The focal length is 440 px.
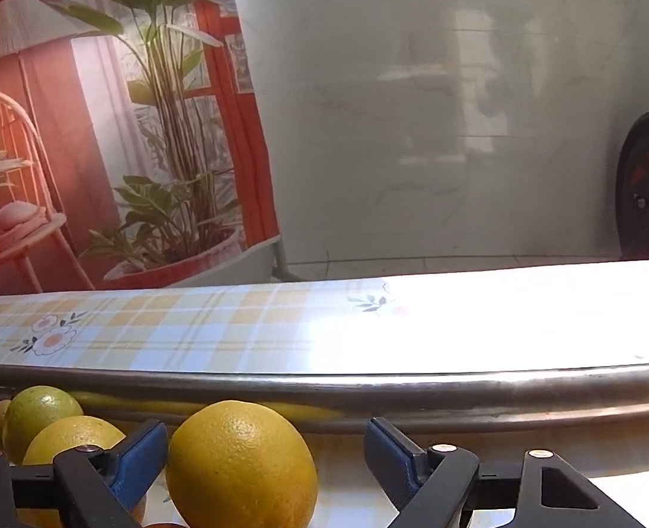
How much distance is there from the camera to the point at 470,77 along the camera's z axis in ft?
3.572

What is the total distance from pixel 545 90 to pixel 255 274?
37.95 inches

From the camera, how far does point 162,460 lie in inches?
4.56

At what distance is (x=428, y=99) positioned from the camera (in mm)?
1132

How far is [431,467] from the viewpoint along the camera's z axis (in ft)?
0.301

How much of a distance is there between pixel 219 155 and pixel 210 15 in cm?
33.0

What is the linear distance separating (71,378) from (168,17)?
851 mm

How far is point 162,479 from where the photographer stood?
0.582ft

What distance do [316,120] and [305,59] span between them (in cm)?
17.5

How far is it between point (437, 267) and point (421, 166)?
0.997ft

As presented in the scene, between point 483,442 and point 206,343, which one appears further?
point 206,343

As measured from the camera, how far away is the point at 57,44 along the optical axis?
2.183ft

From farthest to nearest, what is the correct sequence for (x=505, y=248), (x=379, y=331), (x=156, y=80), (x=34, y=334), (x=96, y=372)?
(x=505, y=248)
(x=156, y=80)
(x=34, y=334)
(x=379, y=331)
(x=96, y=372)

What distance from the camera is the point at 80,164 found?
775 millimetres

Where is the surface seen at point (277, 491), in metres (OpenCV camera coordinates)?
(-0.014, 0.071, 0.125)

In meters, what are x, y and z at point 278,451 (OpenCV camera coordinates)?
(-0.014, 0.061, 0.135)

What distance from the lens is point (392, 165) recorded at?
1225mm

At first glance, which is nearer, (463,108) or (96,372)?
(96,372)

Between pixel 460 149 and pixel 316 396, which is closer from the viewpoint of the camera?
pixel 316 396

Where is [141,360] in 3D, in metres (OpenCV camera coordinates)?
(-0.117, 0.061, 0.262)

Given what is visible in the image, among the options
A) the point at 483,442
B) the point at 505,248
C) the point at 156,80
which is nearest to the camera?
the point at 483,442

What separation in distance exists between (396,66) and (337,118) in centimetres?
22.4

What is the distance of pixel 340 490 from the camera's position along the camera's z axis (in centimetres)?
16.7
